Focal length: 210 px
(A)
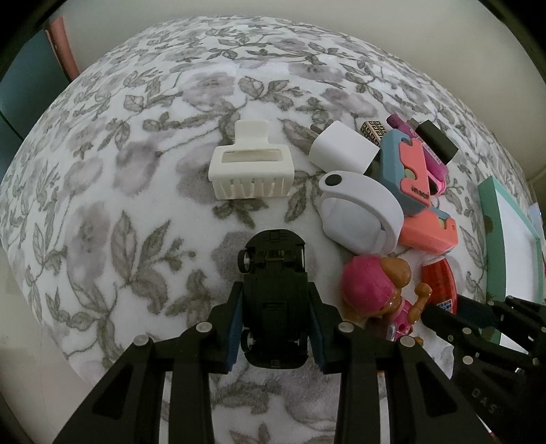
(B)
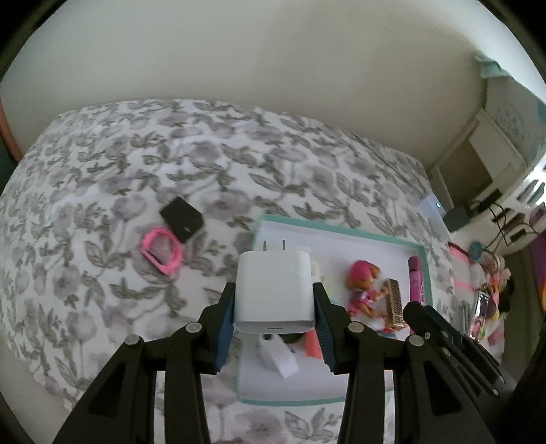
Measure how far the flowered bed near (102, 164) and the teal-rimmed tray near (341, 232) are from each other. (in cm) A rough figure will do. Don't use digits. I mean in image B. forty-six centimetres
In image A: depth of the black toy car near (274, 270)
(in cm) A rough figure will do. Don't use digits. eleven centimetres
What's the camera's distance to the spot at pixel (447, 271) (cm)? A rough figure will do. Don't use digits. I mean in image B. thirty-three centimetres
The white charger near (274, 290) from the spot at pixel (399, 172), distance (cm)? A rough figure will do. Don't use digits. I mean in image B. forty-eight centimetres
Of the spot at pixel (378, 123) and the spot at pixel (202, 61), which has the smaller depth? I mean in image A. the spot at pixel (378, 123)
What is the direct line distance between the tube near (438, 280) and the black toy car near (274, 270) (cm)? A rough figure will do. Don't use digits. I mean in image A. thirteen centimetres
